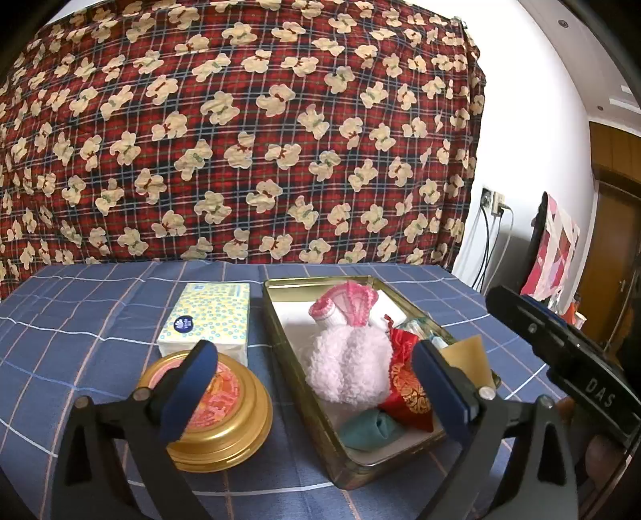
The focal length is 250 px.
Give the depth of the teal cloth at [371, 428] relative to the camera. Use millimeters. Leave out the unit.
158
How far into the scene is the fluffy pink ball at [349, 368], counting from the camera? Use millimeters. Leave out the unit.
172
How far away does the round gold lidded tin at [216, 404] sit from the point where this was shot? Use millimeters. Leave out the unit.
147
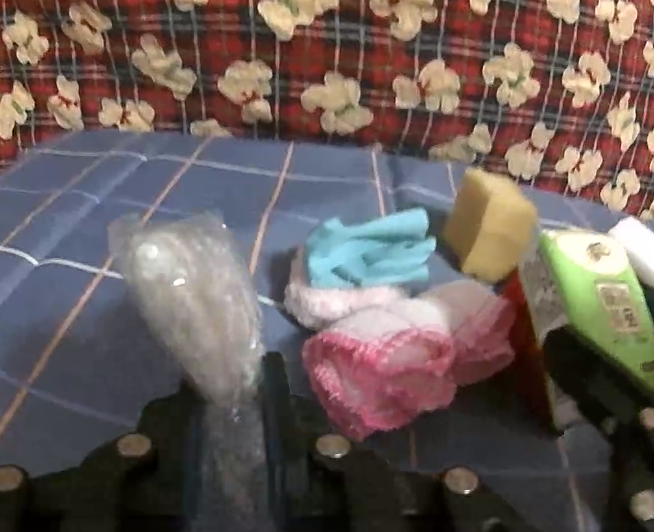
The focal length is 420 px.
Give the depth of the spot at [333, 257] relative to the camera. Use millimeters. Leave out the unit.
206
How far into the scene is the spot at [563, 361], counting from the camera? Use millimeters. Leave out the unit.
113
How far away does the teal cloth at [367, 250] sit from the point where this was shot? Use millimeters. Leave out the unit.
214
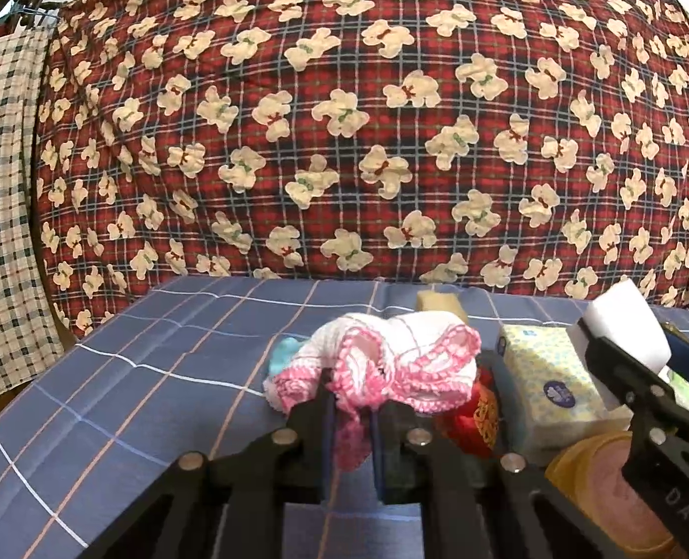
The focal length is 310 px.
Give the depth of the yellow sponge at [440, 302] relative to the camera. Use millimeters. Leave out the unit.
268
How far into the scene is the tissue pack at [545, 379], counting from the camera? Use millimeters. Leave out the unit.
169
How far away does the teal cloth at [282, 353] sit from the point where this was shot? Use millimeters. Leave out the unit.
214
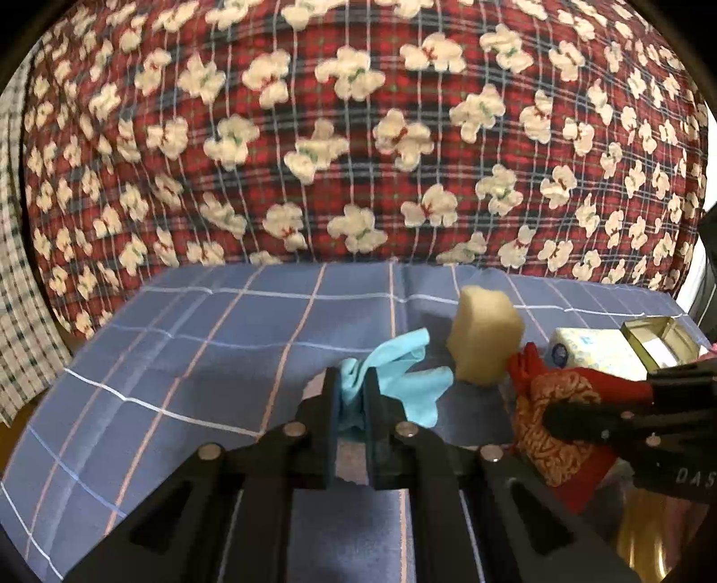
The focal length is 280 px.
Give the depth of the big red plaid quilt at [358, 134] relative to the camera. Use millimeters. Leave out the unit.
266
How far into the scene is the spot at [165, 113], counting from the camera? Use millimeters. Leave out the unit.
233
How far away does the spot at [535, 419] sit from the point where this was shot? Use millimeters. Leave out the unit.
113
